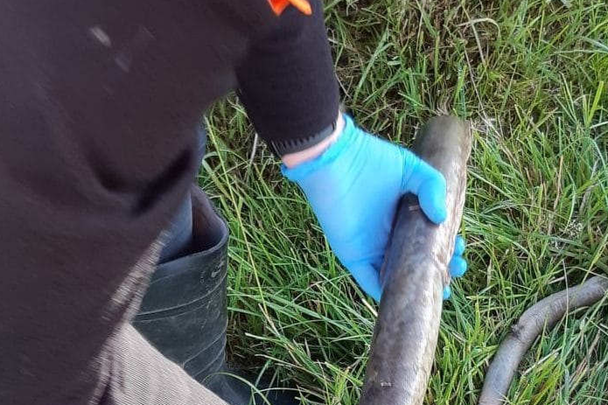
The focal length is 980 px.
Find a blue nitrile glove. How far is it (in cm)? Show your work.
Position in the image: (368, 199)
Edge pixels: (326, 150), (449, 295)
Span in pixels = sqrt((449 - 326)^2 + (295 - 150)^2) = 190 px
Actual span: about 19.5 cm
Depth = focal length * actual span / span in pixels = 980 * 19.5 / 190 = 100.6 cm
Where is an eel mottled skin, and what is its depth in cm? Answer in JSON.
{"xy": [399, 358], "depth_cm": 92.3}
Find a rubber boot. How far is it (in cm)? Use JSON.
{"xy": [206, 321], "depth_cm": 102.0}
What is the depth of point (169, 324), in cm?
99.5
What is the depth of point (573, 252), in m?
1.163
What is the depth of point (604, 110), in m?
1.223
